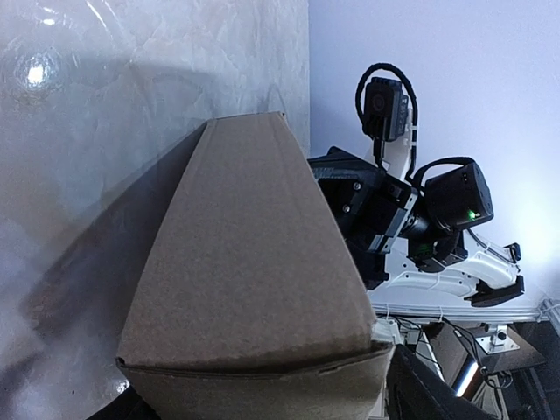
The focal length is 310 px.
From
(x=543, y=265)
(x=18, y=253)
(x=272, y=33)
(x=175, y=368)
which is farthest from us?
(x=543, y=265)

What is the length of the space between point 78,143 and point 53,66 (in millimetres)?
32

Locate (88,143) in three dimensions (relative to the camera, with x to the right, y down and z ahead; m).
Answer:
(-0.077, -0.027, 0.106)

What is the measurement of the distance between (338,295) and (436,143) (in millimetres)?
653

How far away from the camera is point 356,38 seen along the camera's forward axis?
0.574 meters

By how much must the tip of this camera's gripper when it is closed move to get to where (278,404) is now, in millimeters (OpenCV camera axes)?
(-2, -9, -36)

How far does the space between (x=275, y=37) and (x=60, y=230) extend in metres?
0.326

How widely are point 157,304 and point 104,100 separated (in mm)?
94

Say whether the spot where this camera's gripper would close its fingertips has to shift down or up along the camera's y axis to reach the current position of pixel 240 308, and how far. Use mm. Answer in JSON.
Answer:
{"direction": "up", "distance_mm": 30}

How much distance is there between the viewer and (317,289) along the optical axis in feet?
0.223

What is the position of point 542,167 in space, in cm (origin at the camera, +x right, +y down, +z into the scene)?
(62.5, -10.3, 54.7)

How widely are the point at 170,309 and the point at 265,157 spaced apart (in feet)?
0.287

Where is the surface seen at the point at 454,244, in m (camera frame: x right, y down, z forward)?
(0.197, 0.039, 0.313)

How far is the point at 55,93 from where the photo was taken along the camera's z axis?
0.279 feet

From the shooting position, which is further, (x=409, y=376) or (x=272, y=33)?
(x=272, y=33)

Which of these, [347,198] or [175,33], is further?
[347,198]

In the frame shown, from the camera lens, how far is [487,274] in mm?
402

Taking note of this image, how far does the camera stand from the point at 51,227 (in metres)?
0.090

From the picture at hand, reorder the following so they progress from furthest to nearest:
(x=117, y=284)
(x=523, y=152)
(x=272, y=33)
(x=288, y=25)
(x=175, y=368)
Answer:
(x=523, y=152) > (x=288, y=25) > (x=272, y=33) > (x=117, y=284) > (x=175, y=368)

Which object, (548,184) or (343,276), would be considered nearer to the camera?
(343,276)

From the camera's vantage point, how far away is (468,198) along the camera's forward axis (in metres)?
0.265

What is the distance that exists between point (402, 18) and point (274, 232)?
0.662 metres

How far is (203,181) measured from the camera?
4.65 inches

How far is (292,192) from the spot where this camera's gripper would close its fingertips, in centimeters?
5.8

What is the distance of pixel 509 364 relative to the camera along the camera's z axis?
1.915ft

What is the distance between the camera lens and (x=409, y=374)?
0.251 ft

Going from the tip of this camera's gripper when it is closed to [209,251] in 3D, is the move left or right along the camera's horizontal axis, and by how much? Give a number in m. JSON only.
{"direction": "left", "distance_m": 0.021}
